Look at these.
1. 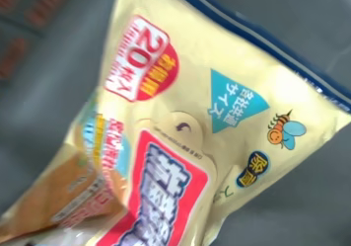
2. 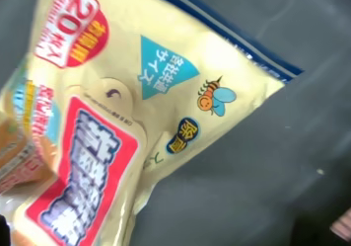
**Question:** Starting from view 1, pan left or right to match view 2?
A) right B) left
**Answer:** A

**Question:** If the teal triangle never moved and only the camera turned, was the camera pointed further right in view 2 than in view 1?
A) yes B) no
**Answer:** A

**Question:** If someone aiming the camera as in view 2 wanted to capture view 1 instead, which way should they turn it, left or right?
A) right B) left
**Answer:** B

